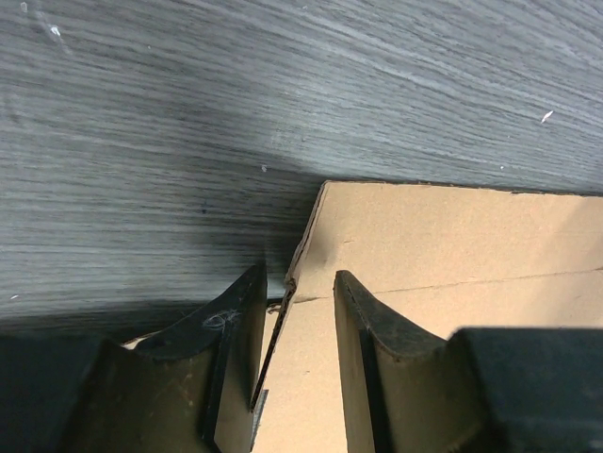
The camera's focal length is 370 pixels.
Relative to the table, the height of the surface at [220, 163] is 0.000 metres.
